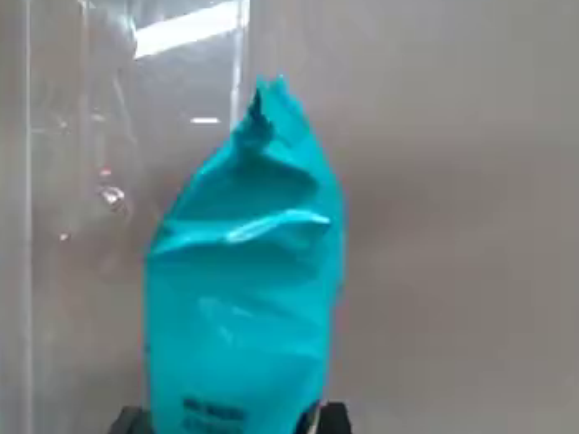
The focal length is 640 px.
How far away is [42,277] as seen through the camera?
0.738ft

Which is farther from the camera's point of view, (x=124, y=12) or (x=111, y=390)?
(x=111, y=390)

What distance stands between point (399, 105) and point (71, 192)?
0.381 ft

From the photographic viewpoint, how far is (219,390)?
0.314 ft

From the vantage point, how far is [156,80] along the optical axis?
214 mm

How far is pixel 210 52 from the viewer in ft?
0.70

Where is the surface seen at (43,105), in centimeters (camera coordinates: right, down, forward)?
(-8.3, -3.8, 21.5)

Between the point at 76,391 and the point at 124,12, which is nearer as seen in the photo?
the point at 124,12

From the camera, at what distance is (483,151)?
0.22m

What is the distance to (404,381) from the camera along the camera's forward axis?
0.765 feet

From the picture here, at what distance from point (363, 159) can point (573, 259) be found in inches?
3.24

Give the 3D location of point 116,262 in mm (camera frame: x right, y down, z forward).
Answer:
(-61, 16, 224)

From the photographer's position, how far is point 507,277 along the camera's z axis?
227 millimetres

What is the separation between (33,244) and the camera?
223mm

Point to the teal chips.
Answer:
(239,328)

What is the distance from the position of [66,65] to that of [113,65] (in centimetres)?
1.6
